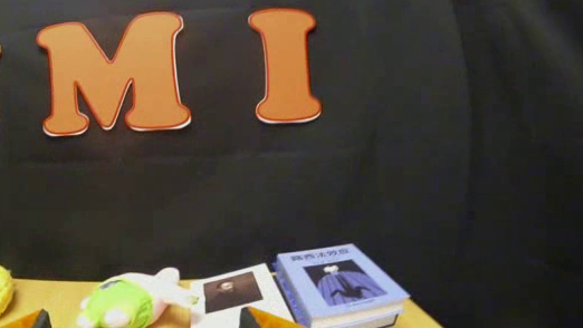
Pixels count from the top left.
From where the picture was taken, the white book at (227, 310) is about five hundred sixty-five millimetres away.
Seen from the camera, point (15, 16) lies at a depth of six hundred sixty-four millimetres.
From the viewpoint of this photo, point (433, 175) is nine hundred sixty-two millimetres away.
In this image, point (342, 100) is behind point (116, 299) by roughly four hundred twelve millimetres.
Of point (304, 203) and point (370, 296), the one farther from the camera is point (304, 203).
From the look of it, point (324, 176) is nine hundred eighteen millimetres from the camera.
Straight-line distance, the white book at (227, 310) to point (116, 299): one hundred eighty-five millimetres.
